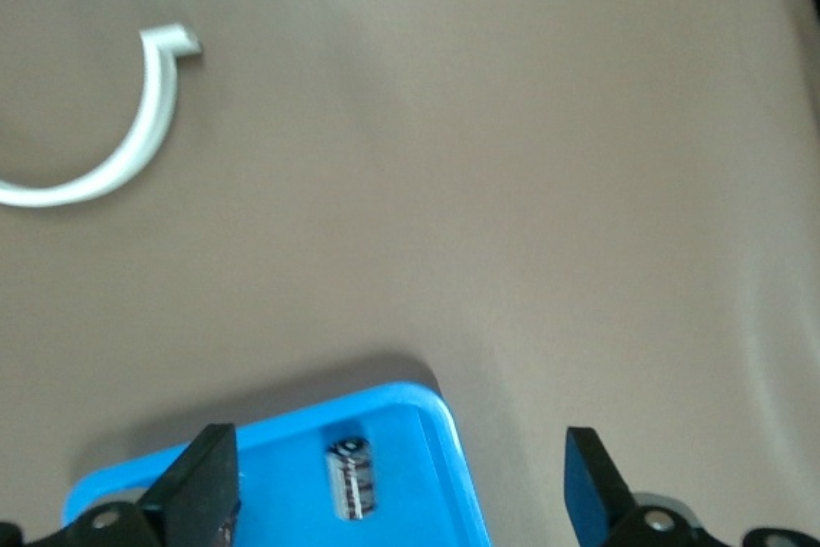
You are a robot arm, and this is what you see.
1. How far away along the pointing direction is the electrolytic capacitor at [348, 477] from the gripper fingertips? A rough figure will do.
I'd say 8 in.
